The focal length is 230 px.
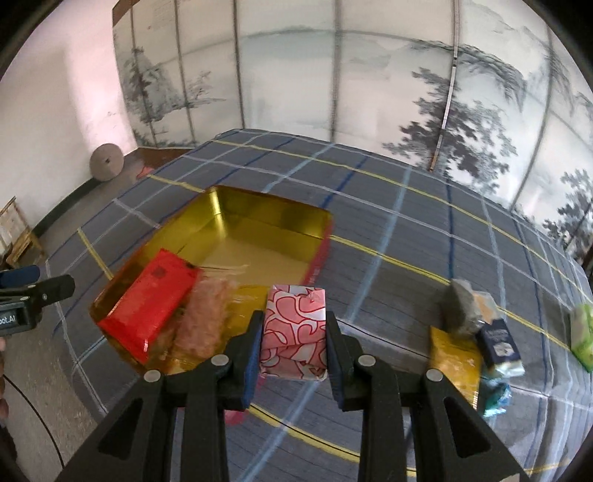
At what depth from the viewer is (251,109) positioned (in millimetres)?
1008

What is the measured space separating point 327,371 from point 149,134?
7.065 ft

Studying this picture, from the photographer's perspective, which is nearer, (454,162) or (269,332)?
(269,332)

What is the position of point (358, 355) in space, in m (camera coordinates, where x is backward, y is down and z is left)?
(-0.080, 0.038, -0.026)

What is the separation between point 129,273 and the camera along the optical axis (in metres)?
0.200

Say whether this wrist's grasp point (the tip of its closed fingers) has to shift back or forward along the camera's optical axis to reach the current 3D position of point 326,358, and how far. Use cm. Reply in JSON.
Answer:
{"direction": "back", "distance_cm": 3.3}

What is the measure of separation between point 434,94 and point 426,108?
72 mm

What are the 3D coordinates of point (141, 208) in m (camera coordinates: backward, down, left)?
(-0.352, -0.090, 0.283)

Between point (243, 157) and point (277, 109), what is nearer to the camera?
point (243, 157)

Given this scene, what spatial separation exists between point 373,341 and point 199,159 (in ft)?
1.724

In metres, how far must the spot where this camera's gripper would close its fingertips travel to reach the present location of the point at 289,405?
0.089

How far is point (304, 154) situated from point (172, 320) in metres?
0.442

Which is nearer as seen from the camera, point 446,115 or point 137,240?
point 137,240

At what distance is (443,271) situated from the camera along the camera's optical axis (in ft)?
0.817

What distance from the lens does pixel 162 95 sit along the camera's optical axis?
113.2 cm

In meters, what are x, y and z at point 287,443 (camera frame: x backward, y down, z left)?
(-0.133, 0.146, 0.004)

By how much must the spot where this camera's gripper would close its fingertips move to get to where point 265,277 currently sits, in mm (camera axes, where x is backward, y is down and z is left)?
(-118, -14, 30)

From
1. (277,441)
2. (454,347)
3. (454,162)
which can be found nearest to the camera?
(277,441)

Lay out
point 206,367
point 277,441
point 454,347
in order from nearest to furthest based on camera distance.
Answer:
point 206,367 → point 277,441 → point 454,347

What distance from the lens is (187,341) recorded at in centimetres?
15.4

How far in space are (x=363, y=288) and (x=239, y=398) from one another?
7.77 inches

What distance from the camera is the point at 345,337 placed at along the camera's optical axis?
0.092m

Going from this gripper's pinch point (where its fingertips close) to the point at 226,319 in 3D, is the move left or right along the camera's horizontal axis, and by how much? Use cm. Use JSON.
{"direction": "left", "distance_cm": 5.6}

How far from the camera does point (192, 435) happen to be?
0.135ft

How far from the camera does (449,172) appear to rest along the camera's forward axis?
76.5 cm

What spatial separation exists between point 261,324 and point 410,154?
3.299ft

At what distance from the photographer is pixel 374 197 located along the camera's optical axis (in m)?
0.359
